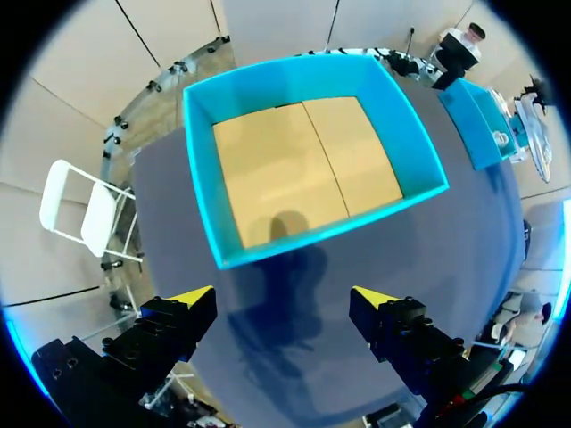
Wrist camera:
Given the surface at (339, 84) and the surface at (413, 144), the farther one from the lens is the surface at (339, 84).
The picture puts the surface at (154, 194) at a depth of 0.355 m.
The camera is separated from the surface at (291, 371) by 0.327 m.
